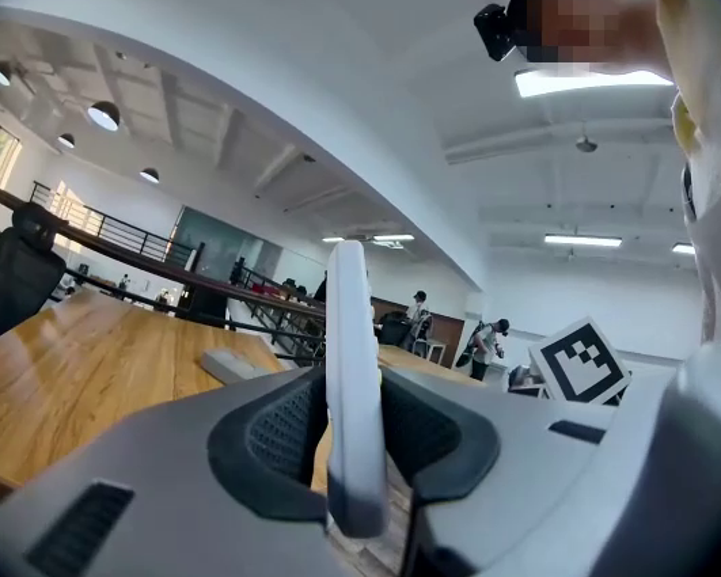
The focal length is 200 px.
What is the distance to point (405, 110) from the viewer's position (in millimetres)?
1938

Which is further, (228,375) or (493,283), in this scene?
(493,283)

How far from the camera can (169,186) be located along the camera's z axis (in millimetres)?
4191

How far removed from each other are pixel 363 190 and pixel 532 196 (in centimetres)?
312.9

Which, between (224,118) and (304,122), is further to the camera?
(224,118)

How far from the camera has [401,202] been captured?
2.090 meters

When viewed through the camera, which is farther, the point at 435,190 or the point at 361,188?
the point at 435,190

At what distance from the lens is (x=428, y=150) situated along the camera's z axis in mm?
2358

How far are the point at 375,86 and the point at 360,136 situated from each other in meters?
0.746

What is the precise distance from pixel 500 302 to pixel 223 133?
752.0 centimetres

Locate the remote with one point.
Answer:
(348,372)

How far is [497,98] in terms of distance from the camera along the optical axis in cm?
157.3

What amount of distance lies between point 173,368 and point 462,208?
402.4 centimetres

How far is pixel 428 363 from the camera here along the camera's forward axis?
2.204 metres

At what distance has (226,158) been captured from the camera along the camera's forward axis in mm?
4440

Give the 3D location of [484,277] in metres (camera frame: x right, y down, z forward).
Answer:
(2.875, -0.209, 4.434)

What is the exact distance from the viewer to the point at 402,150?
2018 millimetres

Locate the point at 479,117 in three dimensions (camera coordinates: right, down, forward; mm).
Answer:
(1572, -2141, 1924)
